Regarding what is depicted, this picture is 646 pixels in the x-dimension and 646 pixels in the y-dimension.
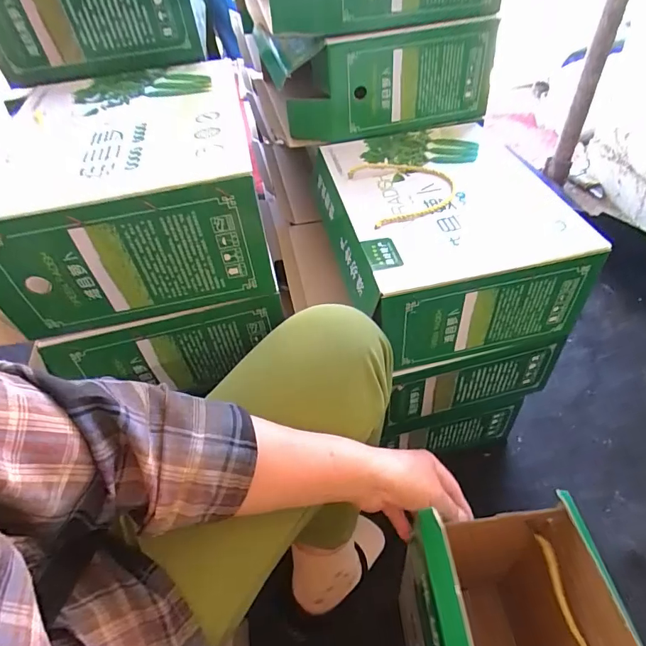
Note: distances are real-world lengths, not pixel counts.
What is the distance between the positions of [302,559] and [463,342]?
32.8 centimetres

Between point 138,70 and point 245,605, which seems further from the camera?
point 138,70

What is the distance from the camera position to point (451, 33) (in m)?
0.672

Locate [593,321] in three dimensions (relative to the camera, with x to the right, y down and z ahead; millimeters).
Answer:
(575, -2, 937)

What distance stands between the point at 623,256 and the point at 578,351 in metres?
0.305

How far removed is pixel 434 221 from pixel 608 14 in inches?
34.50

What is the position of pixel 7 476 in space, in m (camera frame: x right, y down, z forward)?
(-0.155, 0.075, 0.216)

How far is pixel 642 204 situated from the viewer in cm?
114.6

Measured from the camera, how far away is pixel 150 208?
0.376m

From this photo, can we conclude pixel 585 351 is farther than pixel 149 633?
Yes

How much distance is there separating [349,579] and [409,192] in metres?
0.510

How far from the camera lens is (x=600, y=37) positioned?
103.0cm

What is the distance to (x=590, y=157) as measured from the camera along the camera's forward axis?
4.432ft

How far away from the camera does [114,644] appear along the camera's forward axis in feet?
0.979

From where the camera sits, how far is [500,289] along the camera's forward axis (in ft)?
1.619

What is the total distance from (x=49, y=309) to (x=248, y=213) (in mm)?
217

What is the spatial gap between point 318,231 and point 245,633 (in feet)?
2.133

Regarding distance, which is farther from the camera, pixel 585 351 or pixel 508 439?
pixel 585 351

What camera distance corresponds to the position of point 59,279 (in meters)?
0.407

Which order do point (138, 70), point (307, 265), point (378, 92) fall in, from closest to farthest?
point (138, 70), point (378, 92), point (307, 265)

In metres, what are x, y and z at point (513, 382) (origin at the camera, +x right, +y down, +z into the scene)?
(0.280, 0.088, 0.648)

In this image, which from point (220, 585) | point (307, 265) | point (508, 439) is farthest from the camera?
point (307, 265)

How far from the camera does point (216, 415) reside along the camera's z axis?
0.335 m
